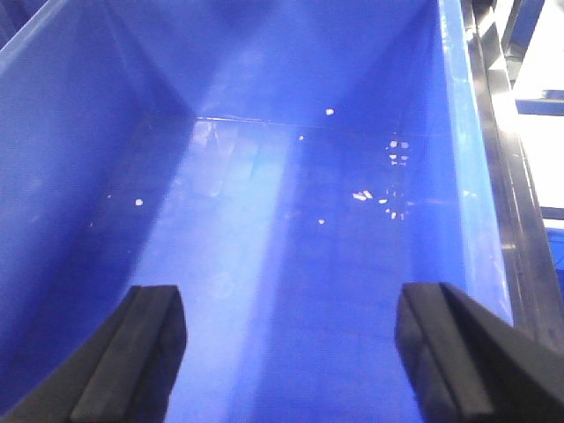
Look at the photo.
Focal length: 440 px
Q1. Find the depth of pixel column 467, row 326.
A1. ~9.2 cm

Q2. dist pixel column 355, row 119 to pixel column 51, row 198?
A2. ~31.6 cm

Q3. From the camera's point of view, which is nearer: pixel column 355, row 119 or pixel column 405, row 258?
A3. pixel column 405, row 258

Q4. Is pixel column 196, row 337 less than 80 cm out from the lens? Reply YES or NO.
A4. YES

